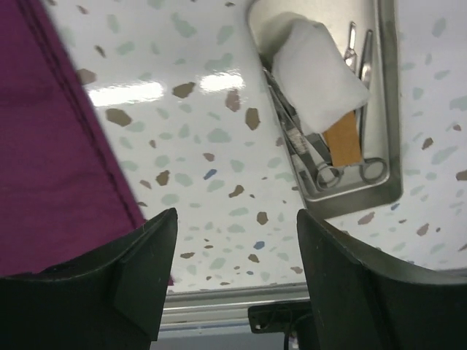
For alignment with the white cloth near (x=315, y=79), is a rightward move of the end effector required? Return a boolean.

True

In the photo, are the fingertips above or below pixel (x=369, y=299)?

Above

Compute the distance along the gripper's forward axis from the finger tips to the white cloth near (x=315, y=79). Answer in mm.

97 millimeters

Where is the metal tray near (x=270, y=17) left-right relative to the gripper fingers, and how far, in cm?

Right by 2.2 centimeters

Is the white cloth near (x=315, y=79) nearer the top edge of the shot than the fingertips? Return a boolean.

True

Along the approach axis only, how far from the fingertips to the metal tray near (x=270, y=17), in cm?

12.8 centimeters

